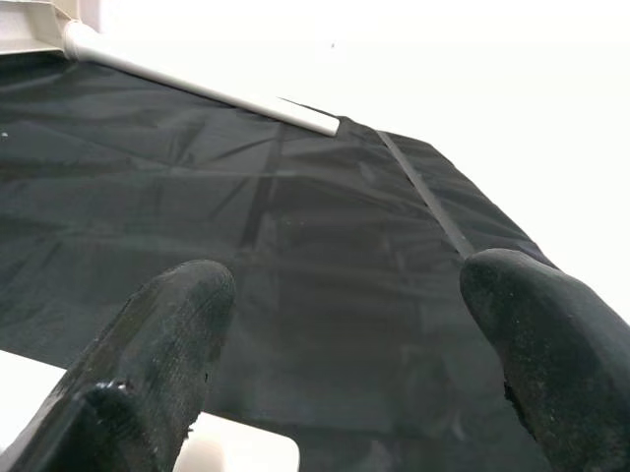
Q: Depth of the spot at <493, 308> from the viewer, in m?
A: Approximately 0.087 meters.
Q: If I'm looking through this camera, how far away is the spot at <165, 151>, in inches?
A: About 13.5 inches from the camera.
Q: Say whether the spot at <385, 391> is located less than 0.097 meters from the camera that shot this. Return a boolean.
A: false
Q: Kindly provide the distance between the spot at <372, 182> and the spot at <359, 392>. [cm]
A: The distance is about 26.1 centimeters.
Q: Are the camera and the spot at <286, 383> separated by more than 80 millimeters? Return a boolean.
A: true
